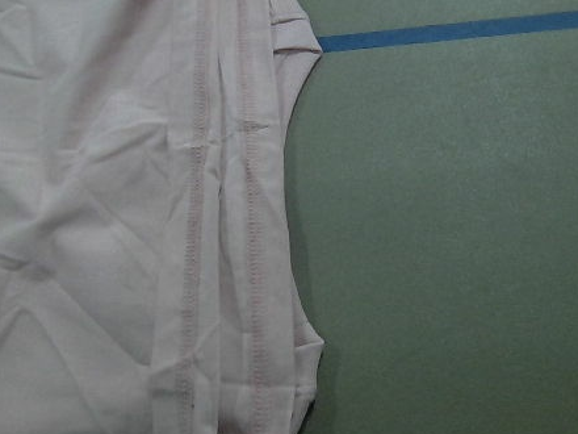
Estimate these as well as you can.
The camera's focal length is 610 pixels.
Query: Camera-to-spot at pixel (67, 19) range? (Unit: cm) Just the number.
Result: 34.9
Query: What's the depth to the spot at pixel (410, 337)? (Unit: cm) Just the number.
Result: 25.7
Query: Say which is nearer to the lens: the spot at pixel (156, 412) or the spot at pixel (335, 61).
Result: spot at pixel (156, 412)
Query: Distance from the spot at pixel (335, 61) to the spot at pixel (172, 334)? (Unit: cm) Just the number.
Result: 15.8
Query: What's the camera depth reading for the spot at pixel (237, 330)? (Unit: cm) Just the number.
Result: 26.8
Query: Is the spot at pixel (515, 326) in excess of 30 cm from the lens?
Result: no
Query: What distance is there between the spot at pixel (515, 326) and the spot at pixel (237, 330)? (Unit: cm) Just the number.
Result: 12.0
